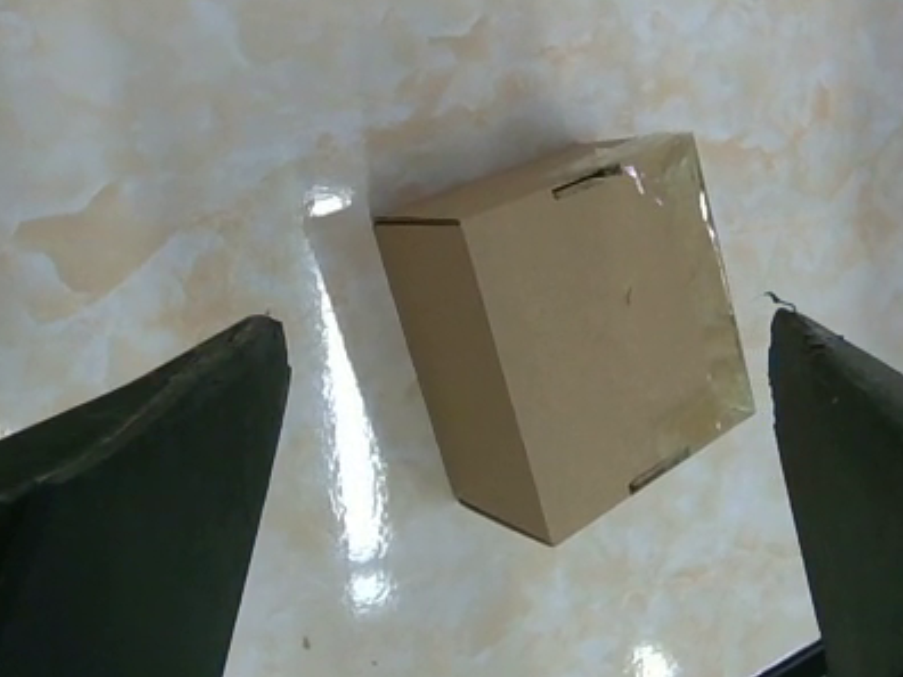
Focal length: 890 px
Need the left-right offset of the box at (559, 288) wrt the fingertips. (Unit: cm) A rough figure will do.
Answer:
1 to the right
